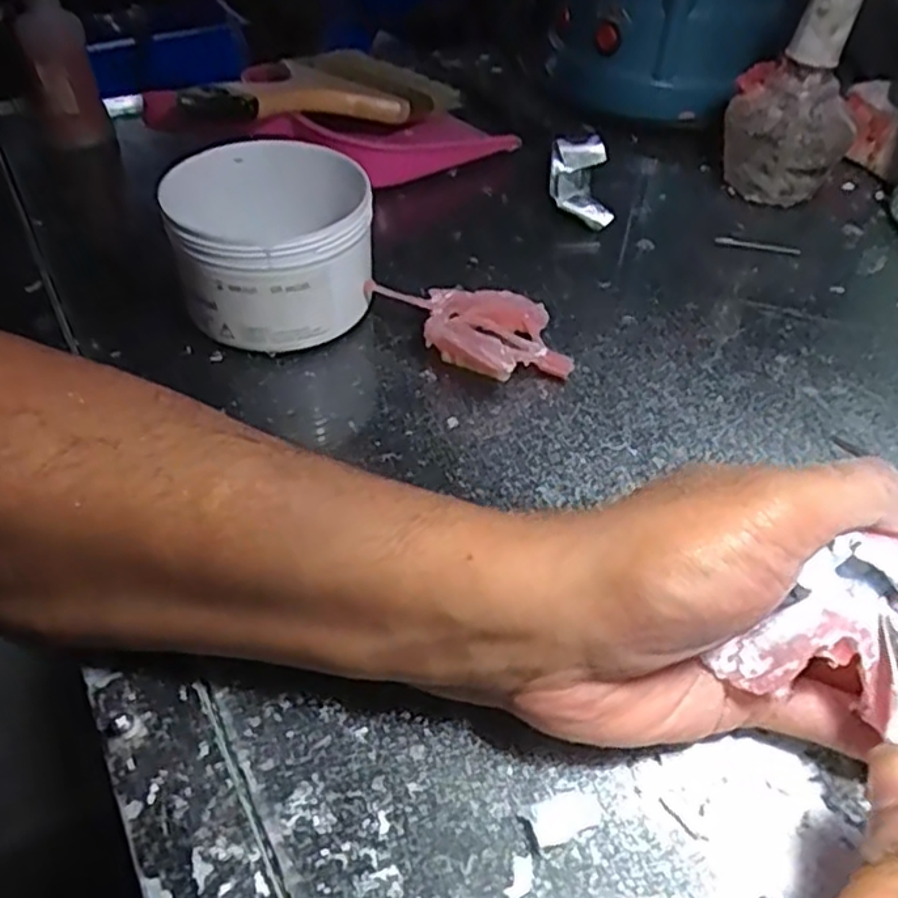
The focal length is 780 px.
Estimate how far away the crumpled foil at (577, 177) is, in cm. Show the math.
Opposite edges: (584, 137), (595, 231)
Actual size ≈ 5.7 cm
Apparent size = √((595 - 584)² + (231 - 137)²) = 95 px
Distance from the camera = focal length × actual size / apparent size = 780 × 5.7 / 95 = 46.8 cm
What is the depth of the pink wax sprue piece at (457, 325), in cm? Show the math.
Opposite edges: (366, 284), (573, 368)
Actual size ≈ 10.2 cm
Apparent size = √((573 - 366)² + (368 - 284)²) = 223 px
Distance from the camera = focal length × actual size / apparent size = 780 × 10.2 / 223 = 35.7 cm
